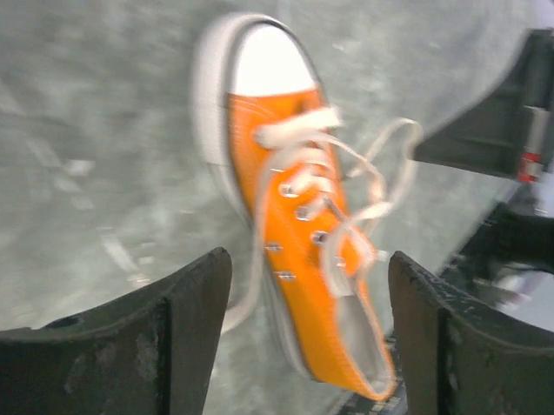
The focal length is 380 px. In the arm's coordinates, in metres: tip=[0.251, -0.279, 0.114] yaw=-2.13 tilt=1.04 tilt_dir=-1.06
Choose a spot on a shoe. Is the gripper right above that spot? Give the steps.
Shoe: at (264, 119)
Going straight down, the gripper lands at: (204, 233)
Offset right in the picture ~ 0.016 m
Offset up in the picture ~ 0.065 m
Picture right, in the arm's axes = (cos(yaw), sin(yaw)) = (cos(-2.13), sin(-2.13)) = (-0.531, -0.848)
Picture up, in the arm's axes = (-sin(yaw), cos(yaw)) = (0.848, -0.531)
Move = offset right * picture right + offset up * picture up = 0.016 * (-0.531, -0.848) + 0.065 * (0.848, -0.531) = (0.047, -0.048) m
Goal = tip + move = (0.251, -0.279) + (0.047, -0.048) = (0.298, -0.327) m
Length of the move = sqrt(0.047**2 + (-0.048)**2) = 0.067 m
Lined up (within 0.02 m)? 0.067 >= 0.02, so no
